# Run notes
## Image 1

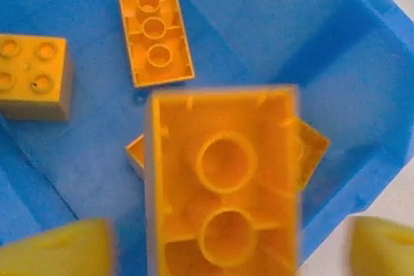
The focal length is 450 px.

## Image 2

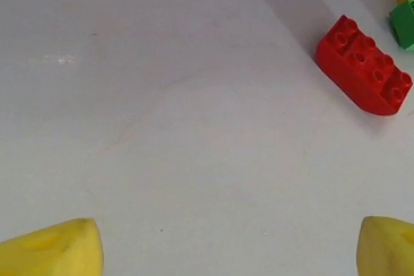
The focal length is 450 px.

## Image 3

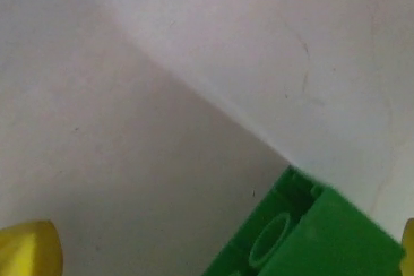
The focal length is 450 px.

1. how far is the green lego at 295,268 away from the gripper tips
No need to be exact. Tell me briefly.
18 mm.
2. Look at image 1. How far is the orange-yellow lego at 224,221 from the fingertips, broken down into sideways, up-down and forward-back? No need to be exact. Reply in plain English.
1 mm to the left, 10 mm up and 5 mm back in the hand's frame.
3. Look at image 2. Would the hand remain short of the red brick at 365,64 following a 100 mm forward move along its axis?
yes
